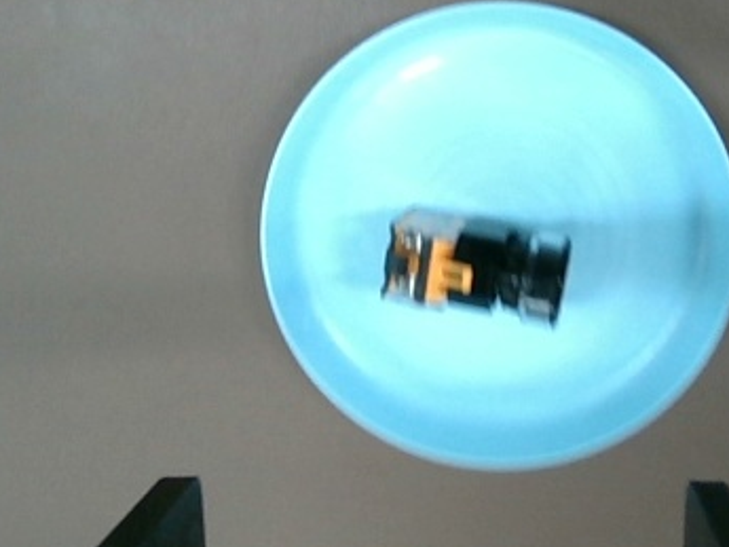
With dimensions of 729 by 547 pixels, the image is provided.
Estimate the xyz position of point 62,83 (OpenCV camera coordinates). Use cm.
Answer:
(-11.8, -7.6, 34.0)

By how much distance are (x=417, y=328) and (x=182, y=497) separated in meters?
0.198

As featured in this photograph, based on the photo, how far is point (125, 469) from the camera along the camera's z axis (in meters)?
0.391

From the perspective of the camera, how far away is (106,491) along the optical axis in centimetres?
39.6

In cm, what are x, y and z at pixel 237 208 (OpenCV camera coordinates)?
(-5.0, -2.7, 34.4)

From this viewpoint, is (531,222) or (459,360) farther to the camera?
(459,360)

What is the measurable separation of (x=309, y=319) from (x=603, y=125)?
140mm

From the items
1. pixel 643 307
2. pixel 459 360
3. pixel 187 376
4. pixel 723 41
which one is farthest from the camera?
pixel 187 376

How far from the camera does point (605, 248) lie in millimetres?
316

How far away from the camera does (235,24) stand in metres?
0.321

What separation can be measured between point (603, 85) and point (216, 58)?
0.491ft

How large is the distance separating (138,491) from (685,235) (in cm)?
26.5

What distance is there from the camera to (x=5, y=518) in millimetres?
410

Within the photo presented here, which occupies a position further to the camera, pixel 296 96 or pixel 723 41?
pixel 296 96

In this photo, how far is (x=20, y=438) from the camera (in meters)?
0.395

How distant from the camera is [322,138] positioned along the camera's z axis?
31.7 centimetres

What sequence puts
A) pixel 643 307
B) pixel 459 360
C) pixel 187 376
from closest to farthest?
pixel 643 307
pixel 459 360
pixel 187 376

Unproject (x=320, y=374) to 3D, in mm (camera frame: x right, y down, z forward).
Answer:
(-17, 40, 340)

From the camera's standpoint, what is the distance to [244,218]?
345 mm

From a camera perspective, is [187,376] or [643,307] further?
[187,376]

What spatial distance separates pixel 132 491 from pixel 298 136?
0.186 meters

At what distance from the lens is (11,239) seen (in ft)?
1.199

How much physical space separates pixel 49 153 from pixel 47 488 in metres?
0.154
